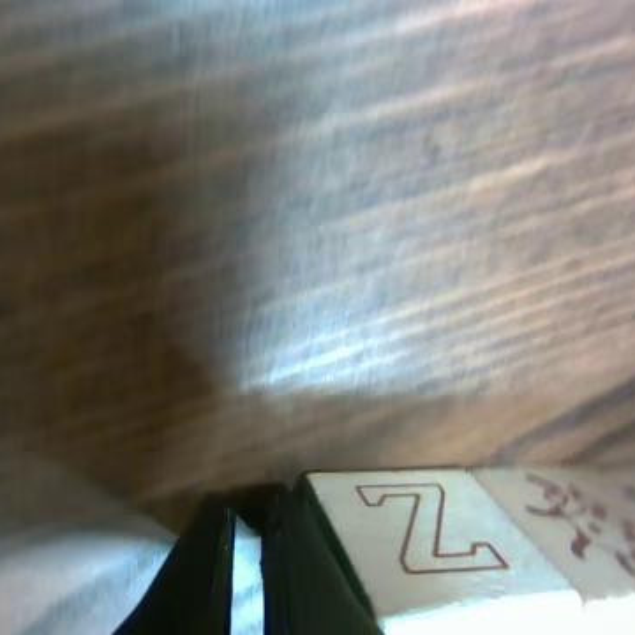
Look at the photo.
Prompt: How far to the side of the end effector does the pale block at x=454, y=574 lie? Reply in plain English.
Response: Relative to the jaws, the side-to-side position of the pale block at x=454, y=574 is 3.0 cm to the right.

